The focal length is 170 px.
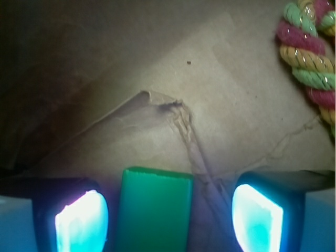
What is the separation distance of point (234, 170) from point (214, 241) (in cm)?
3.5

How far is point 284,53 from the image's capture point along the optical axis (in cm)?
7.7

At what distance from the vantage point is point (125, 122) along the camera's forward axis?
3.54 inches

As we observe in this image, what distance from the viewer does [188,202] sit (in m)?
0.07

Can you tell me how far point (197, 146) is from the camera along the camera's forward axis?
0.08m

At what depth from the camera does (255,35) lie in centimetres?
8.5

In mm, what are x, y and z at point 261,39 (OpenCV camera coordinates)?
(52, -46, 85)

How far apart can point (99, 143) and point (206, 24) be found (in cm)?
8.4

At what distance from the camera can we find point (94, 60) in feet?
0.29

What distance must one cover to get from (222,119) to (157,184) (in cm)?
4.3

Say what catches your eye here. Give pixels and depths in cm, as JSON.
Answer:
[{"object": "block", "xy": [154, 209], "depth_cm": 7.2}, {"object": "creased brown paper bag", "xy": [157, 78], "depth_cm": 9.0}]

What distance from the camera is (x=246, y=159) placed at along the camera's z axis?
0.08 m

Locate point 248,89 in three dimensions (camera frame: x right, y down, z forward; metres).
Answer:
(0.044, -0.019, 0.083)

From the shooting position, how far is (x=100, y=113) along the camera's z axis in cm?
9.2
